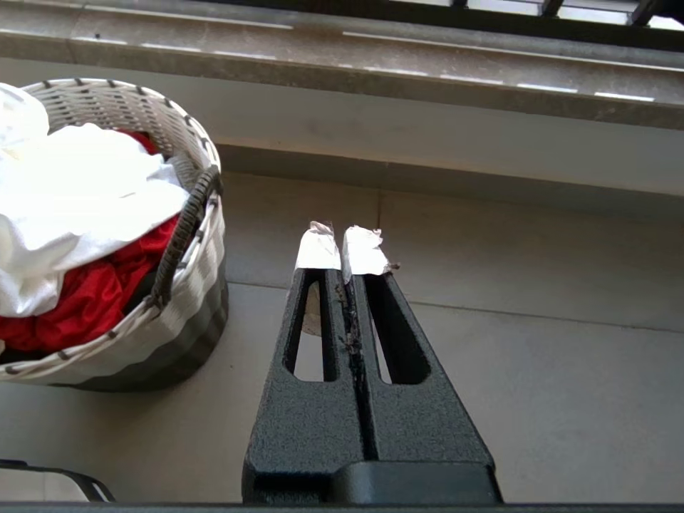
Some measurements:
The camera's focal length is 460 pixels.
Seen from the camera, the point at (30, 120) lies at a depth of 40.1 centimetres.
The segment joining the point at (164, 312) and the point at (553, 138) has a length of 66.3 centimetres.
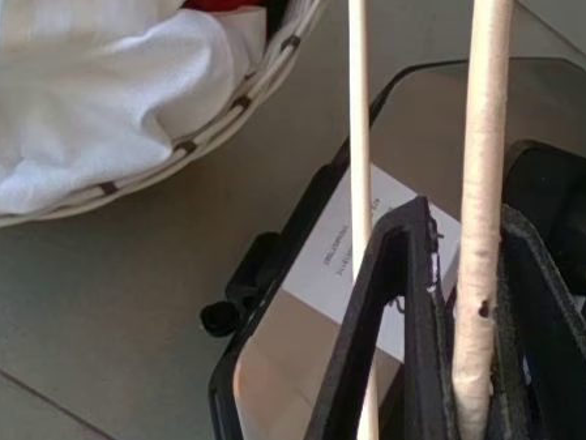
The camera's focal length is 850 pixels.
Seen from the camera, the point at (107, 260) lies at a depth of 73.0 centimetres.
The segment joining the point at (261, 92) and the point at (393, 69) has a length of 43.7 centimetres.
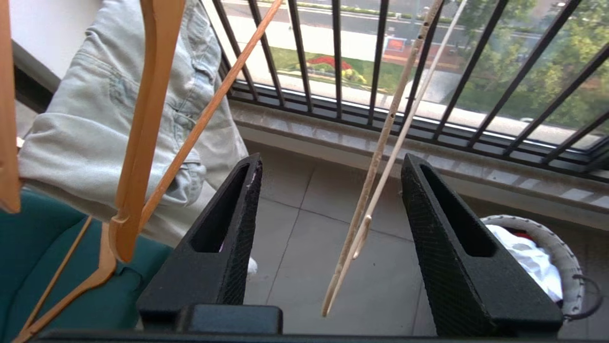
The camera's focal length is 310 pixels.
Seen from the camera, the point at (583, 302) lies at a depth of 91.4 centimetres.
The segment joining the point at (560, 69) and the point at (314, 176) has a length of 98.8 centimetres.
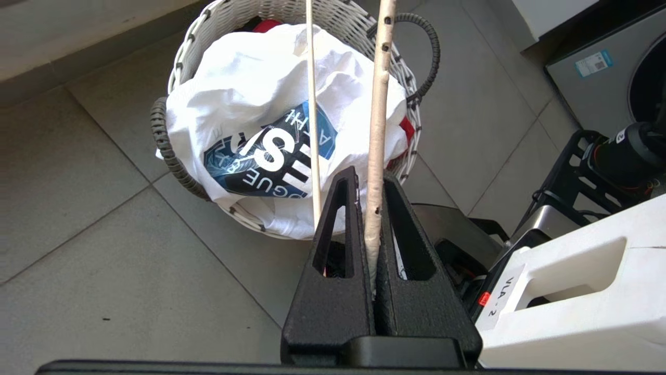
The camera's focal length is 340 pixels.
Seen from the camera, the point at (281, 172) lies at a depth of 36.4 centimetres.
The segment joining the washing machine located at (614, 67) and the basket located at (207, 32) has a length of 138.8 centimetres.
